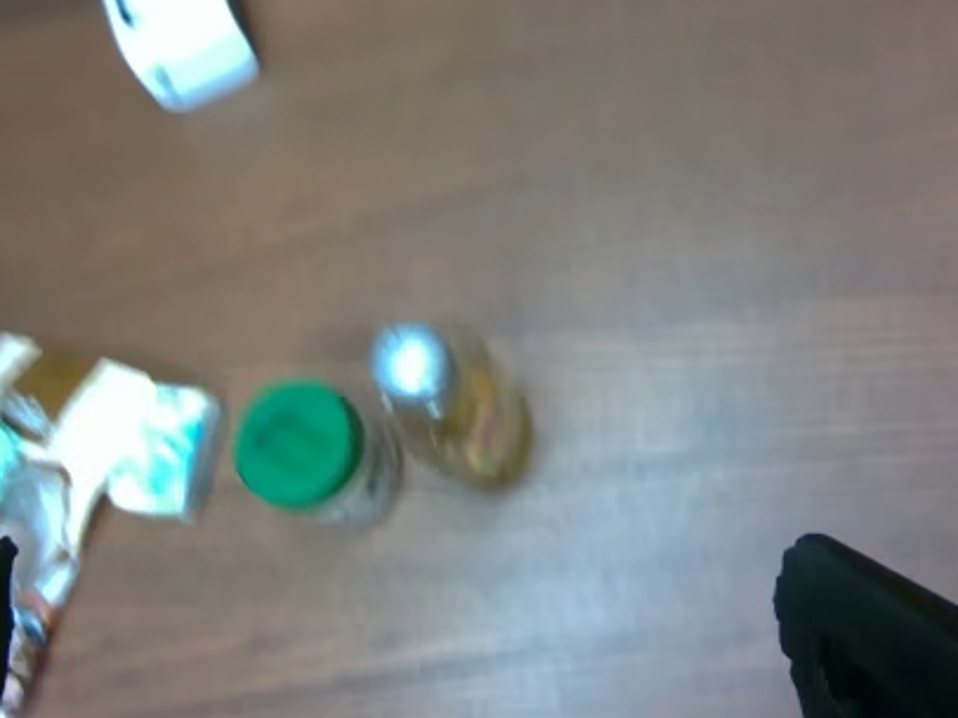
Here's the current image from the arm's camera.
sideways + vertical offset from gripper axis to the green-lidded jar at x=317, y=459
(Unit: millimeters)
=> Move the gripper 49 millimeters to the left and 164 millimeters down.
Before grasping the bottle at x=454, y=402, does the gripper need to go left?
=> No
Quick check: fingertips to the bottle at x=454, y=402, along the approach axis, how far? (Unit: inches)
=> Around 7.6 inches to go.
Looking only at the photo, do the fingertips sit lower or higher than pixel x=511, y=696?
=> In the photo, the fingertips appear higher than pixel x=511, y=696.
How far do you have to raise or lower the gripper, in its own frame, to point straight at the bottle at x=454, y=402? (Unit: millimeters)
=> The TCP, moving up or down in the tool frame to center on the bottle at x=454, y=402, needs to go 101 millimeters down.
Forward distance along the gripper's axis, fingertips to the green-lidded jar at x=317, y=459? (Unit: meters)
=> About 0.239 meters along the axis.
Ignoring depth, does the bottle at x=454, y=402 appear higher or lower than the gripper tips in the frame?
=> The bottle at x=454, y=402 is higher in the frame.
